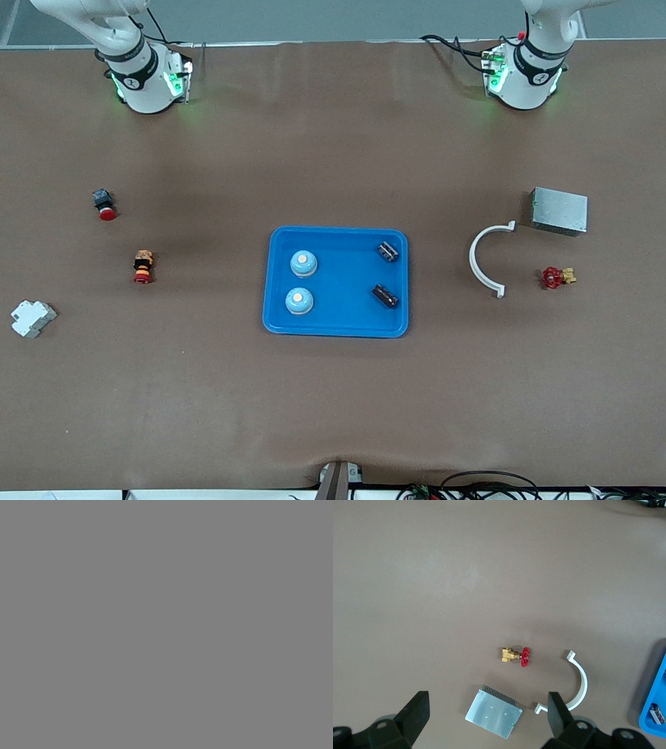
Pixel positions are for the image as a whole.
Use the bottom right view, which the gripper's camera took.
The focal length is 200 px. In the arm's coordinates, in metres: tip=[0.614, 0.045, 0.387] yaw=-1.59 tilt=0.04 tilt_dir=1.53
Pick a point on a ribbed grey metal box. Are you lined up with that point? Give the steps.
Ribbed grey metal box: pixel (493, 718)
Going straight down, the gripper lands at: (503, 636)
Error right in the picture ≈ -0.030 m
Error up in the picture ≈ -0.219 m
Picture right, in the arm's axes = (cos(yaw), sin(yaw)) = (cos(-1.59), sin(-1.59)) = (-0.019, -1.000)
Picture up, in the arm's axes = (-sin(yaw), cos(yaw)) = (1.000, -0.019)
Move = error right × picture right + error up × picture up = -0.030 × (-0.019, -1.000) + (-0.219) × (1.000, -0.019) = (-0.218, 0.034) m
Target = tip + move = (0.614, 0.045) + (-0.218, 0.034) = (0.396, 0.079) m
Length of the move = √((-0.218)² + 0.034²) = 0.221 m
Lined up (within 0.02 m)? 0.221 ≥ 0.02, so no
